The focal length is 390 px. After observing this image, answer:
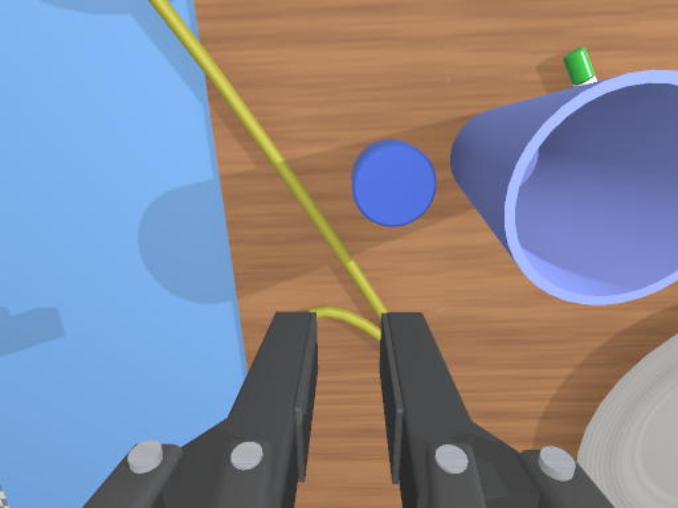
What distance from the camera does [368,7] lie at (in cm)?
17.8

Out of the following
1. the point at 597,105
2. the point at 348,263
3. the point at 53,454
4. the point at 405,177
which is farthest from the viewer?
the point at 53,454

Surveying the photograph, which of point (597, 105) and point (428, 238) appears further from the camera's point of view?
point (428, 238)

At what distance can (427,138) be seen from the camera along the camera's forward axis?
0.198 m

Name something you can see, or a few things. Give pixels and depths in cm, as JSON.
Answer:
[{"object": "cylinder", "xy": [392, 183], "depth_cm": 18.0}, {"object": "cup", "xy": [581, 185], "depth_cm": 16.5}]

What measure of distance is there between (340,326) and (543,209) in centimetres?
12.7

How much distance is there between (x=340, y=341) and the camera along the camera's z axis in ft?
0.793

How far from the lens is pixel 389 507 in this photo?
0.293 m

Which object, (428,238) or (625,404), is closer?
(428,238)

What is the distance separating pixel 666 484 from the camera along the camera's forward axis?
0.907 feet

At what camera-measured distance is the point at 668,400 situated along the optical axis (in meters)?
0.250

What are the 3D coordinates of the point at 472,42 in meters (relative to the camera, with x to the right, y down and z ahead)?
(0.062, -0.098, 0.183)

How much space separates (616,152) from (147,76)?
0.208 metres

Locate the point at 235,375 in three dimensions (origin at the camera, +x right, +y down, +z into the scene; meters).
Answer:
(-0.067, 0.079, 0.255)

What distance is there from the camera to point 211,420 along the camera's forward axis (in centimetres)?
26.8

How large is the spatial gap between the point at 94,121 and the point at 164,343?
0.437 feet

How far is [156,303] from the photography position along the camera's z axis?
23.6cm

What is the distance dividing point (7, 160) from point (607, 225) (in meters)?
0.283
